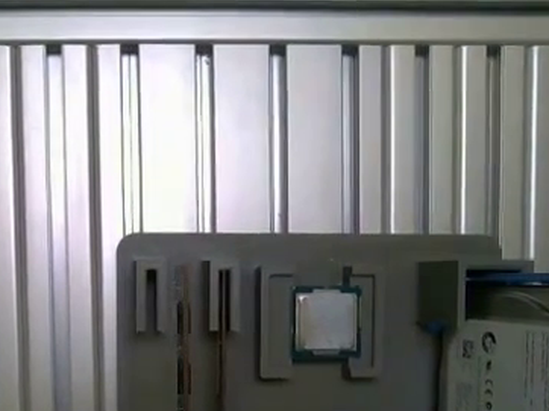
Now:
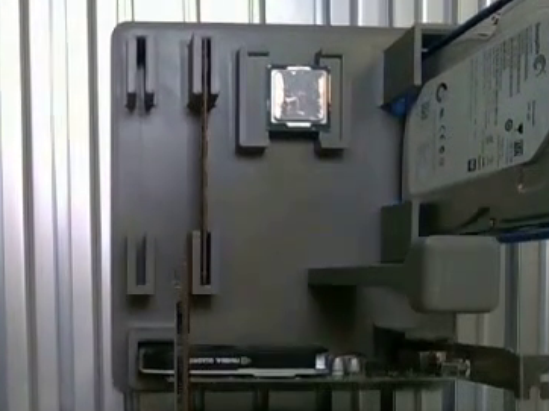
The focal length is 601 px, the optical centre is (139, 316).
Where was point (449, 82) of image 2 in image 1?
[499, 337]
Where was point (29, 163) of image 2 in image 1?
[26, 381]
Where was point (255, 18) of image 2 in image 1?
[278, 222]
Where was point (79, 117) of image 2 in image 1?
[82, 331]
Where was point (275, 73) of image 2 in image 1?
[300, 298]
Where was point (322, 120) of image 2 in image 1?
[352, 347]
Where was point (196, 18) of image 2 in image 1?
[212, 222]
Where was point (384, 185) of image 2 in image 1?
[417, 408]
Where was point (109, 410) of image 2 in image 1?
out of view
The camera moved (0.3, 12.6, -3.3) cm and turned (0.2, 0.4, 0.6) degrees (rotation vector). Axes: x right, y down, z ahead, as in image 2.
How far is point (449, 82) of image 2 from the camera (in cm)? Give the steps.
Match in image 1: (499, 337)
Lens distortion: small
Corrected for the turn = (499, 337) rotated by (-0.2, -0.4, -0.6) degrees = (494, 335)
Shift in y = 335 - 82 = 253 px
Pixels from centre = 335 - 316 = 19 px
Depth = (focal length × move down - pixels from centre × move ahead) / shift = (601 × 12.6 - 19 × (-3.3)) / 253 = (7572.6 - (-62.7)) / 253 = 7635.3 / 253 = 30.2 cm
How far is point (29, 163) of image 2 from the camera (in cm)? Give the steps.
Match in image 1: (26, 381)
Lens distortion: small
Corrected for the turn = (26, 381) rotated by (-0.2, -0.4, -0.6) degrees = (22, 384)
Shift in y = 384 - 163 = 221 px
Pixels from centre = 384 - 316 = 68 px
Depth = (focal length × move down - pixels from centre × move ahead) / shift = (601 × 12.6 - 68 × (-3.3)) / 221 = (7572.6 - (-224.4)) / 221 = 7797 / 221 = 35.3 cm
